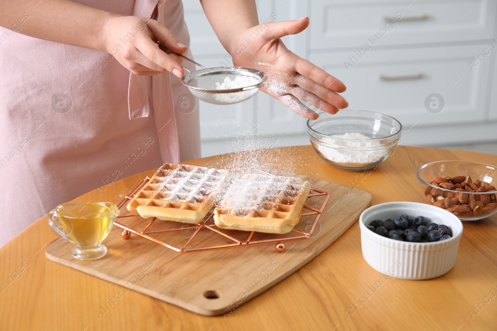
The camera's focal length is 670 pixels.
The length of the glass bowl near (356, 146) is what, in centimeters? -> 11.3 centimeters
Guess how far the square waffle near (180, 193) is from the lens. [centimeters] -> 73.1 centimeters
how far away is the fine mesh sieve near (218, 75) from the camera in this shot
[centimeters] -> 79.8 centimeters
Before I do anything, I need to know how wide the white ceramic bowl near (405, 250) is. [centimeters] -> 9.0 centimeters
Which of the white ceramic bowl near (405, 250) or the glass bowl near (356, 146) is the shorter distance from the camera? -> the white ceramic bowl
